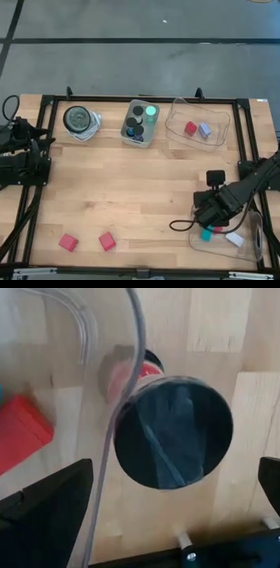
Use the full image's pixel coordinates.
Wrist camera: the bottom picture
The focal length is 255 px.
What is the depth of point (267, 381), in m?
0.215
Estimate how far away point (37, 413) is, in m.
0.170
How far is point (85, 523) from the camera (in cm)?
22.4
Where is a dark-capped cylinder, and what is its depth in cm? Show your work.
Position in the image: (172, 433)
Endpoints: (139, 483), (205, 384)
Span in pixels = √((205 − 139)² + (483 − 384)²) = 119 px
True span ≈ 4.4 cm
Depth = focal length × true span / span in pixels = 255 × 4.4 / 119 = 9.4 cm
